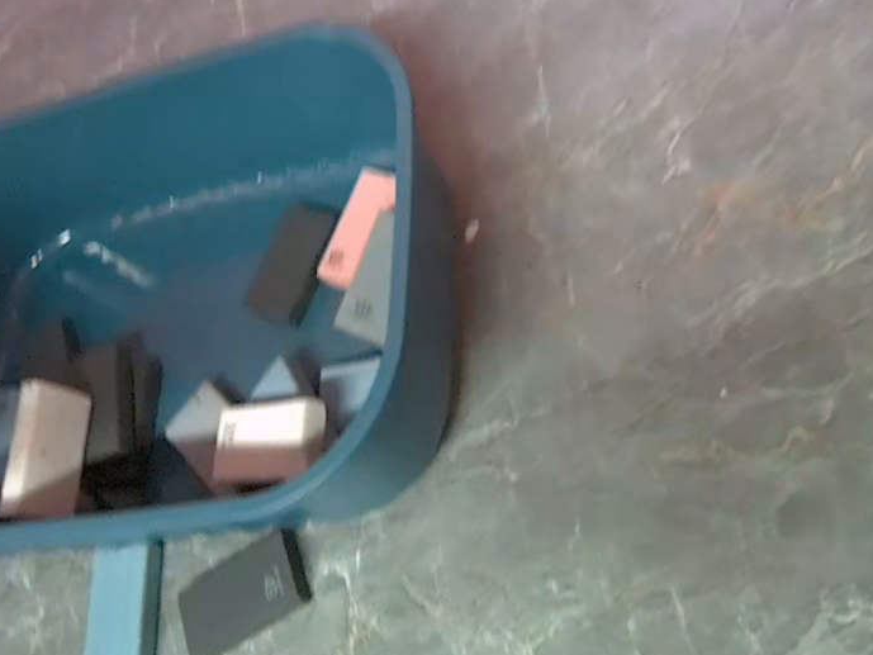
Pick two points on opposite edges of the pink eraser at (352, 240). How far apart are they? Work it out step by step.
Real span ≈ 4.7 cm
Edges: (331, 285), (385, 172)
Span in the image = sqrt((385 - 331)^2 + (285 - 172)^2) = 125 px
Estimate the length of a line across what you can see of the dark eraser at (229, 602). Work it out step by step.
Real span ≈ 4.8 cm
Edges: (184, 630), (300, 560)
Span in the image = sqrt((300 - 184)^2 + (630 - 560)^2) = 135 px
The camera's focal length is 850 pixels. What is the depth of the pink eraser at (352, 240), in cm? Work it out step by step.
Distance from the camera = focal length * real span / span in the image = 850 * 4.7 / 125 = 32.0 cm
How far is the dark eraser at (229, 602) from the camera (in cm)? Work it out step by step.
Distance from the camera = focal length * real span / span in the image = 850 * 4.8 / 135 = 30.2 cm
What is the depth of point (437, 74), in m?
0.364
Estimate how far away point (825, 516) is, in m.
0.247
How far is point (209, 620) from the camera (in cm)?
29.3
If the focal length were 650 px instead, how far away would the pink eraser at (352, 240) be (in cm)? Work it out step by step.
Distance from the camera = focal length * real span / span in the image = 650 * 4.7 / 125 = 24.4 cm
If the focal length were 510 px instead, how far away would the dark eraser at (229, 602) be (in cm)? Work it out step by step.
Distance from the camera = focal length * real span / span in the image = 510 * 4.8 / 135 = 18.1 cm
